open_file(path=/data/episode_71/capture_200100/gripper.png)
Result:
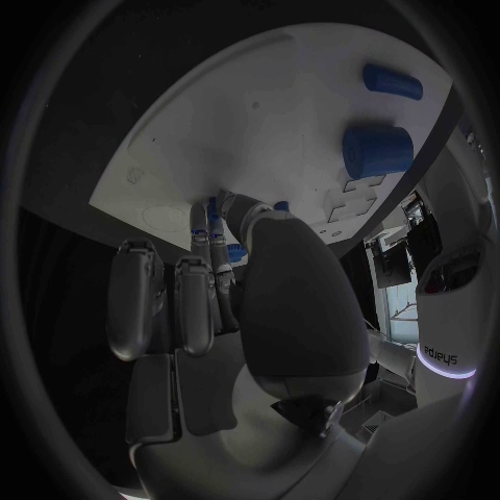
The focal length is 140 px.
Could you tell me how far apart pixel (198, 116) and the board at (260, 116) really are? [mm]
35 mm
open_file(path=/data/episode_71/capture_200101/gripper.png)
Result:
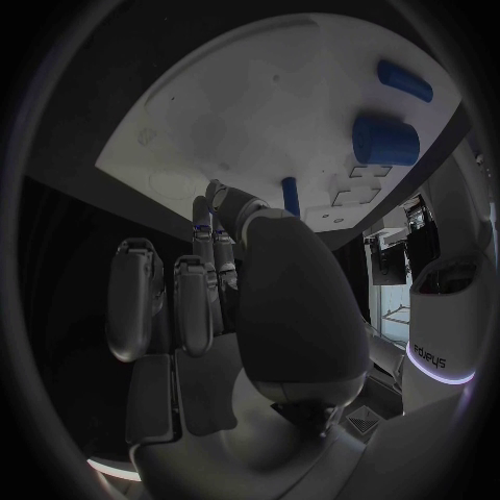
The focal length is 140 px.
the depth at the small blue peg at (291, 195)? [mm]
138 mm
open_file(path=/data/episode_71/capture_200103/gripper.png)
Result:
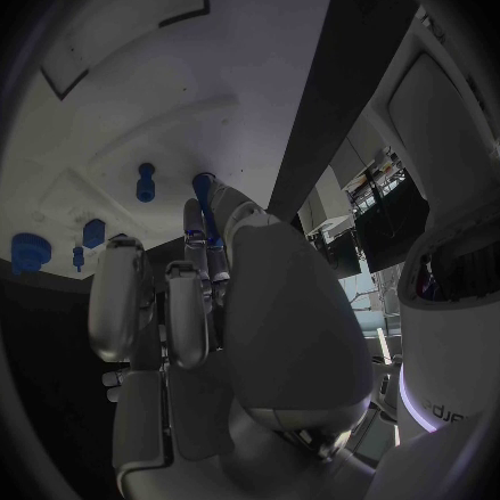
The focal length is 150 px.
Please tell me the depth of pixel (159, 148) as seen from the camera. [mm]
84 mm
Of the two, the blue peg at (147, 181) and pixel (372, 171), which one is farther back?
Pixel (372, 171)
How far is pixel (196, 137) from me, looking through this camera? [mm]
91 mm
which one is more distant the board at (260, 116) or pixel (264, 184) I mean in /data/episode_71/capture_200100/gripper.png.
Pixel (264, 184)
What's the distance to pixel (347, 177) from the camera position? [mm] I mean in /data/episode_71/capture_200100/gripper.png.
118 mm
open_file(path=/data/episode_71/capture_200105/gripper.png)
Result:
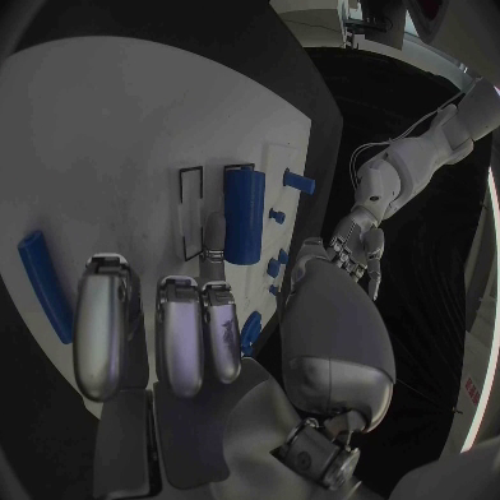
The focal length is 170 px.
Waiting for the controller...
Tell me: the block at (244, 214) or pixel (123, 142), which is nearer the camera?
Pixel (123, 142)
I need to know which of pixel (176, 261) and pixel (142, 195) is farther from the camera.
Pixel (176, 261)
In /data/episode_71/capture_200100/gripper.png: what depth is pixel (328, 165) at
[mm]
116 mm
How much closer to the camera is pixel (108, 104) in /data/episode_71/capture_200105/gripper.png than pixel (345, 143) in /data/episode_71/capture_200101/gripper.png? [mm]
45 mm
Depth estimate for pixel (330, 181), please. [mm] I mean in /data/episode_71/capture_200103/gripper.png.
1412 mm
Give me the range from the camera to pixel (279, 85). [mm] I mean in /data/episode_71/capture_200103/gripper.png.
79 mm
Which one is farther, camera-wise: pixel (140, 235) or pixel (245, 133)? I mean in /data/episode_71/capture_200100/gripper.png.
Pixel (140, 235)
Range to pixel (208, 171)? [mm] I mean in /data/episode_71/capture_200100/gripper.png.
97 mm
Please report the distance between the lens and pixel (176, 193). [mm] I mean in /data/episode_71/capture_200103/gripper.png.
130 mm
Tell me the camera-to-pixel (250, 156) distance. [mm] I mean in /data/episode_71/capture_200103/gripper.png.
132 mm
